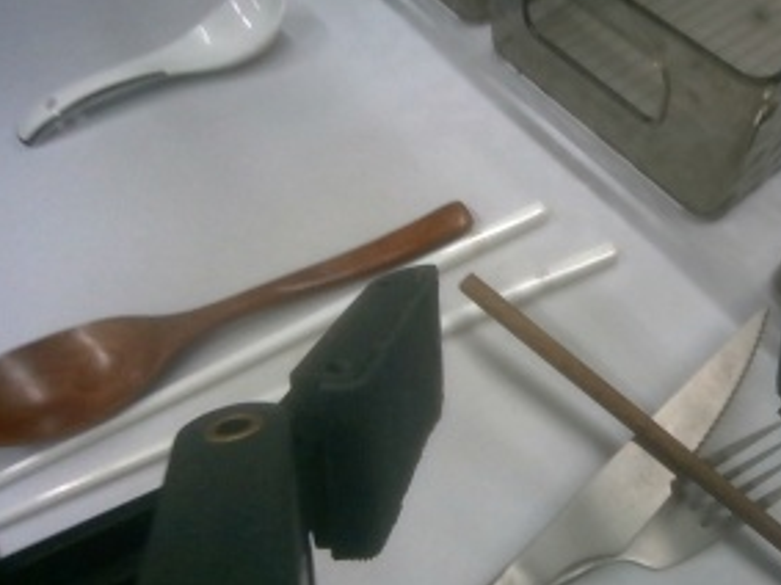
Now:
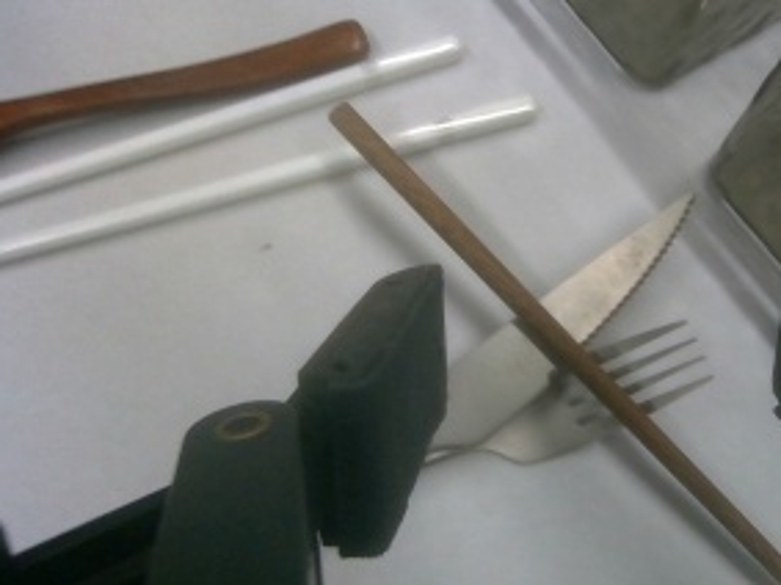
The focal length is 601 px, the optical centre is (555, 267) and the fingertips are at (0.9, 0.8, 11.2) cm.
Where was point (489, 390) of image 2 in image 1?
[621, 503]
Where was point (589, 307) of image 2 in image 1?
[695, 419]
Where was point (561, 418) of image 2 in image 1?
[686, 521]
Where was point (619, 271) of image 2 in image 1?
[715, 384]
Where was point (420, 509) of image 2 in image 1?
out of view
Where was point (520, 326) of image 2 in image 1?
[639, 442]
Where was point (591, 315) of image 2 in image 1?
[699, 426]
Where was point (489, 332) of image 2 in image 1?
[613, 451]
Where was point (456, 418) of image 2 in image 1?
[592, 531]
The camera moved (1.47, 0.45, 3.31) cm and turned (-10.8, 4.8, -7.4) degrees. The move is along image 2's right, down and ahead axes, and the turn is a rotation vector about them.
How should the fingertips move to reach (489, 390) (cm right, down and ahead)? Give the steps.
Match in image 1: (621, 503)
Lens distortion: small
With the camera's turn undone = (621, 503) rotated by (10.8, -4.8, 7.4) degrees = (546, 382)
Disparity in x = 546 - 489 = 57 px
Pixels from centre = 546 - 555 = -9 px
Depth = (focal length × move right - pixels from centre × move ahead) / disparity = (601 × 1.47 - (-9) × 3.31) / 57 = (883.47 - (-29.79)) / 57 = 913.26 / 57 = 16.0 cm
Right of the camera = (x - centre x) × depth / focal length = (489 - 555) × 16.0 / 601 = -1.8 cm
Down from the camera = (y - centre y) × depth / focal length = (390 - 267) × 16.0 / 601 = 3.3 cm
From the fingertips = (right, down, depth) - fingertips = (-1.8, 3.3, 16.0) - (0.9, 0.8, 11.2) = (-2.7, 2.5, 4.8) cm
If I closed now, would that point be between the fingertips? no
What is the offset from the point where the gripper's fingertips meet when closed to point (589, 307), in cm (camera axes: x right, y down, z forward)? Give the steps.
Match in image 1: (695, 419)
Lens distortion: small
With the camera's turn undone = (695, 419) rotated by (10.8, -4.8, 7.4) degrees = (627, 314)
Disparity in x = 627 - 589 = 38 px
Pixels from centre = 627 - 555 = 72 px
Depth = (focal length × move right - pixels from centre × move ahead) / disparity = (601 × 1.47 - 72 × 3.31) / 38 = (883.47 - 238.32) / 38 = 645.15 / 38 = 17.0 cm
Right of the camera = (x - centre x) × depth / focal length = (589 - 555) × 17.0 / 601 = 1.0 cm
Down from the camera = (y - centre y) × depth / focal length = (307 - 267) × 17.0 / 601 = 1.1 cm
From the fingertips = (right, down, depth) - fingertips = (1.0, 1.1, 17.0) - (0.9, 0.8, 11.2) = (0.1, 0.3, 5.8) cm
If I closed now, would that point be between the fingertips? no
